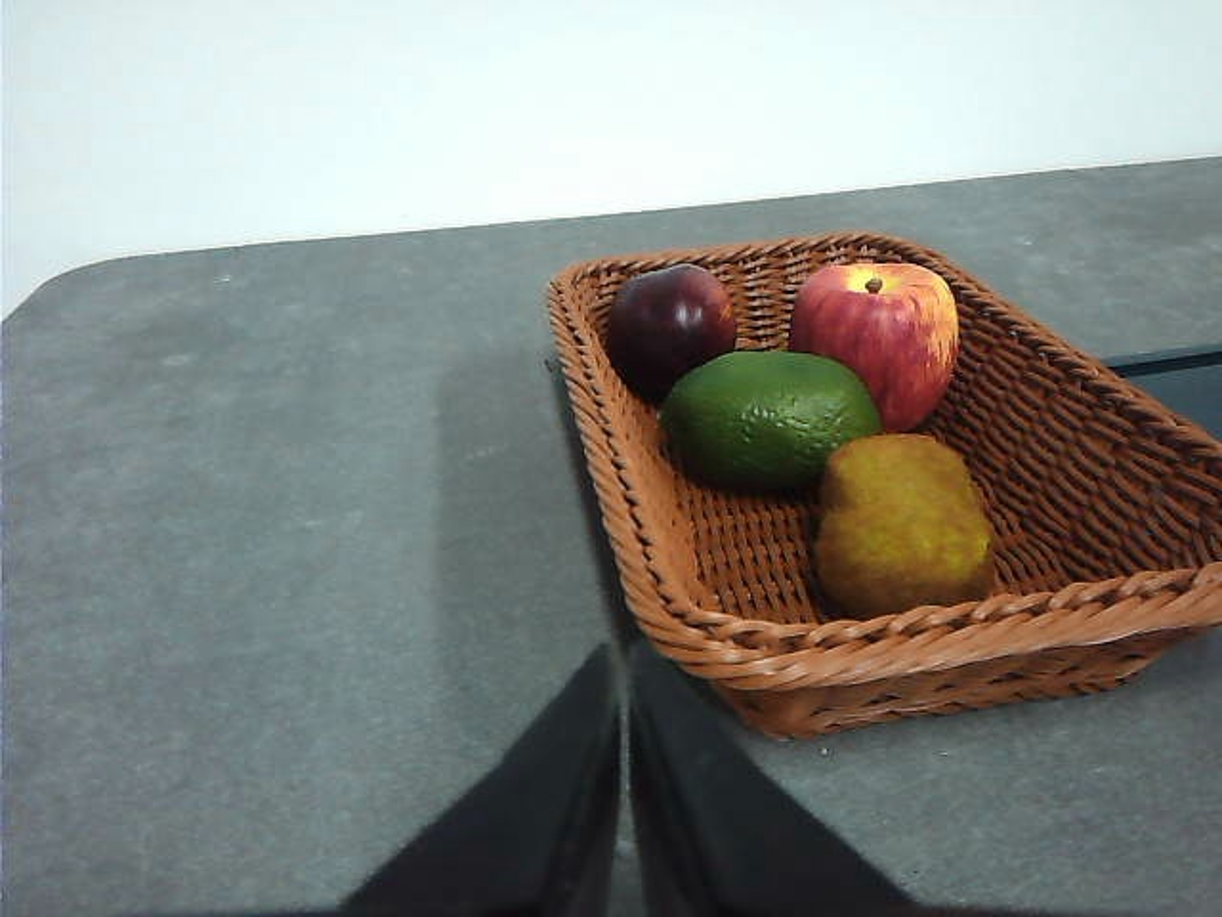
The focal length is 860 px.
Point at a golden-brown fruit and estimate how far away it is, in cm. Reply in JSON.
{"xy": [902, 526], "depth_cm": 25.9}
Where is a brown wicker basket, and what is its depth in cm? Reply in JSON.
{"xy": [1070, 430], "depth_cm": 32.1}
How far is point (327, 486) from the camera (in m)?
0.39
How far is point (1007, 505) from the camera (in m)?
0.34
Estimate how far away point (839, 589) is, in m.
0.27
